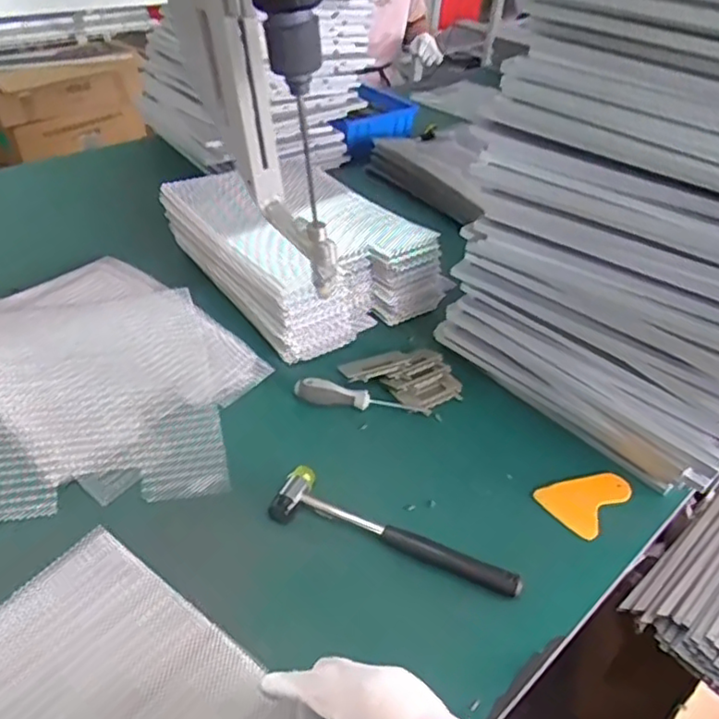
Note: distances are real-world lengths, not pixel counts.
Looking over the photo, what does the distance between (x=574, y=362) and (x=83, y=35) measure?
236.0 centimetres

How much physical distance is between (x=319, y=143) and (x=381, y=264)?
1.635 ft

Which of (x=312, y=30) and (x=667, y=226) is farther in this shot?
(x=667, y=226)

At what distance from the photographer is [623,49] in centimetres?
50.3

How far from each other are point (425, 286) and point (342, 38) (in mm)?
543

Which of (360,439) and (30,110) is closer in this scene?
(360,439)

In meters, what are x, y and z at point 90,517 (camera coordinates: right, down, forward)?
(-0.254, 0.148, 0.602)

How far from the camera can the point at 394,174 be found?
4.062 ft

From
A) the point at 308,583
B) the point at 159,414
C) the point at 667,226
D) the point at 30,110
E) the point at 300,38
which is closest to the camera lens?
the point at 300,38

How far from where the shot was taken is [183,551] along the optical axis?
607 millimetres

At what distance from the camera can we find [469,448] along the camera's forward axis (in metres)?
0.729

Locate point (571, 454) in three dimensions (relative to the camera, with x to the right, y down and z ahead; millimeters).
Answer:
(241, 108, 727)

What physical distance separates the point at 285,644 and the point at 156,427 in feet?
0.845

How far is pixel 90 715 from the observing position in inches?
19.01

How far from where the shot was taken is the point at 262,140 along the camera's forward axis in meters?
0.383

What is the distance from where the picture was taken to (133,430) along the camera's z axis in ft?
2.214

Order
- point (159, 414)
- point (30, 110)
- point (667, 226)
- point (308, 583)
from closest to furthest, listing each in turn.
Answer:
point (667, 226)
point (308, 583)
point (159, 414)
point (30, 110)

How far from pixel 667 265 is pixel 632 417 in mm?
181

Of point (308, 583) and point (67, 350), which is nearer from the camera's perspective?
point (308, 583)

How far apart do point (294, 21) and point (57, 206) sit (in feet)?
2.903

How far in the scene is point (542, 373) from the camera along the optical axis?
0.735 m

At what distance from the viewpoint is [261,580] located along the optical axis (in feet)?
2.007

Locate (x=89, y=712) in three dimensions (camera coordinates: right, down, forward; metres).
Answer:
(-0.205, 0.267, 0.484)
